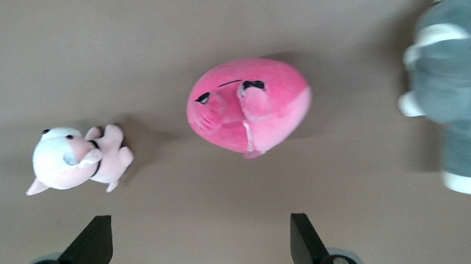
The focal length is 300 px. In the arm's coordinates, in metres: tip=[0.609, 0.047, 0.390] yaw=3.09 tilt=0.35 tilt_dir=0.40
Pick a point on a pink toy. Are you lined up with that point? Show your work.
Pink toy: pixel (248, 103)
Where the gripper would land: (267, 114)
Error right in the image ≈ -0.022 m
Error up in the image ≈ 0.013 m
Image right, in the arm's axes = (cos(yaw), sin(yaw)) = (cos(3.09), sin(3.09)) = (-0.999, 0.052)
Image up, in the arm's axes = (-sin(yaw), cos(yaw)) = (-0.052, -0.999)
Move = error right * image right + error up * image up = -0.022 * (-0.999, 0.052) + 0.013 * (-0.052, -0.999) = (0.021, -0.014) m
Target = tip + move = (0.609, 0.047) + (0.021, -0.014) = (0.630, 0.033) m
Distance to move = sqrt(0.021^2 + (-0.014)^2) = 0.025 m
Lined up (within 0.02 m)? 0.025 >= 0.02, so no
